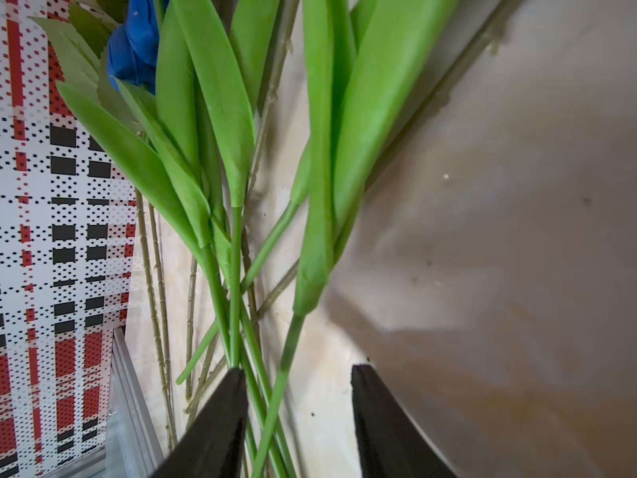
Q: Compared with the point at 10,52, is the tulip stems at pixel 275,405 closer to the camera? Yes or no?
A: yes
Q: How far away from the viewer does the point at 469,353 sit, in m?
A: 0.086m
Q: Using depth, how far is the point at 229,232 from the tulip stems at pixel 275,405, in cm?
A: 7.9cm
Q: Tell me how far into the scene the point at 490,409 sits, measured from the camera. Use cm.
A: 8.3cm
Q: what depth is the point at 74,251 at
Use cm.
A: 32.3cm
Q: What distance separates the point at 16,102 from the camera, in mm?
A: 235mm
